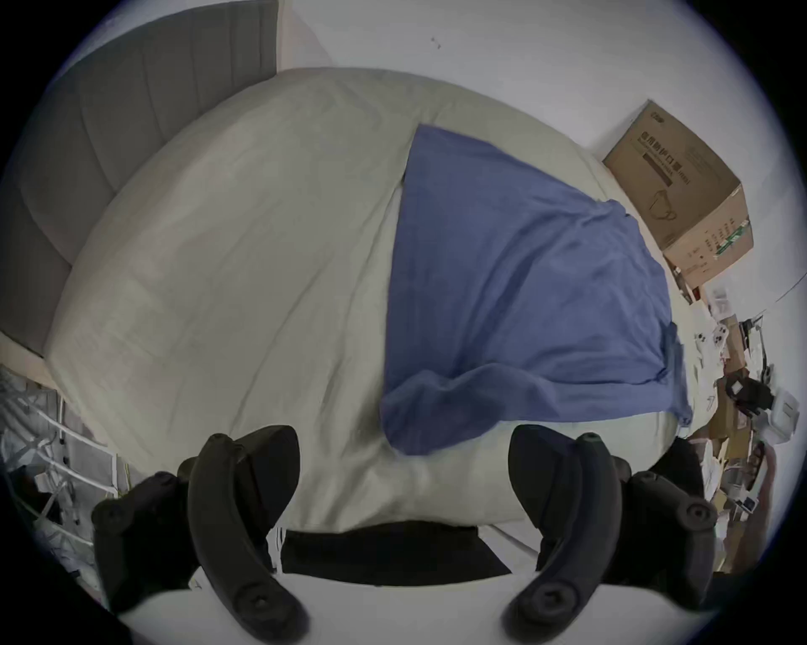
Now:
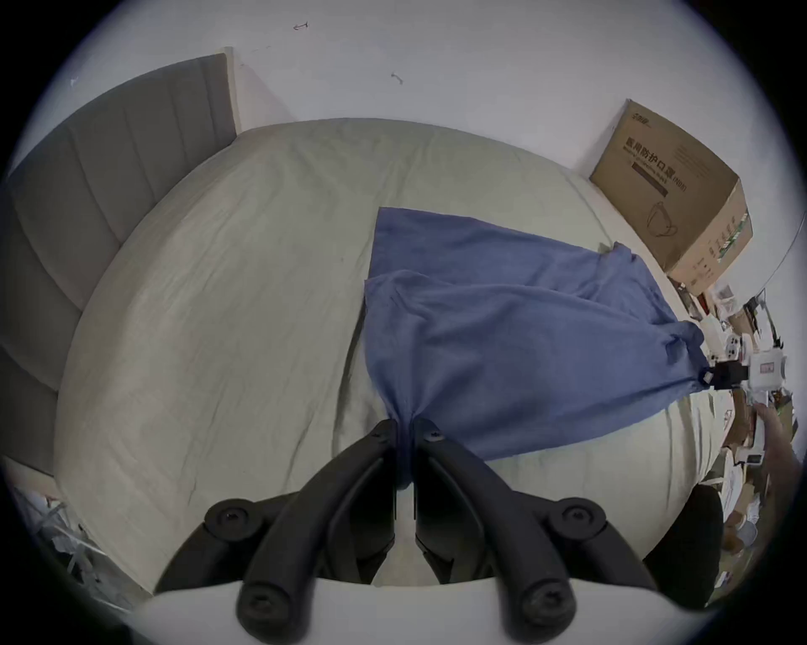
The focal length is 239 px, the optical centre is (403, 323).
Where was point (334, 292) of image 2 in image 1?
[383, 161]
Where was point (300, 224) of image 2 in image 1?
[353, 124]
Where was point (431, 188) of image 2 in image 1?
[459, 124]
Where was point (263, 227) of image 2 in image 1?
[320, 123]
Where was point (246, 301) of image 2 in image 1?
[308, 159]
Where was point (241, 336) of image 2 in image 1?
[302, 177]
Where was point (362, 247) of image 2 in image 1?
[404, 143]
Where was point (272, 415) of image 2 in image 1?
[324, 221]
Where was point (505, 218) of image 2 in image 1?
[518, 155]
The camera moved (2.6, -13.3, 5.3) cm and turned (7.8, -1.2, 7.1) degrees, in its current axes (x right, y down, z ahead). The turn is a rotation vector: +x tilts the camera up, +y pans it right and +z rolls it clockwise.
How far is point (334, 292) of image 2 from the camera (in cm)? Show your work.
Match in image 1: (383, 161)
Lens distortion: too large to triangulate
Estimated depth ~ 22.9 cm
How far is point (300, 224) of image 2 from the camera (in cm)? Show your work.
Match in image 1: (353, 124)
Lens distortion: too large to triangulate
Estimated depth ~ 27.7 cm
